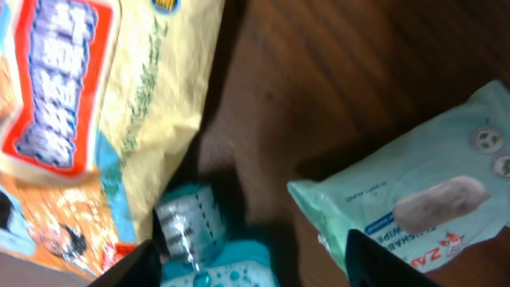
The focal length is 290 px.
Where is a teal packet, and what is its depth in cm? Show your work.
Location: (430, 195)
Edge pixels: (398, 138), (456, 255)
Size in pixels = √((456 − 398)² + (255 − 138)²) = 131 px
Actual size ≈ 6.8 cm
Depth = focal length × actual size / size in pixels = 290 × 6.8 / 131 = 15.1 cm
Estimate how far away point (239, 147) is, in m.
0.17
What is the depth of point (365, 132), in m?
0.17
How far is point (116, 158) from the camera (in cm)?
14.2
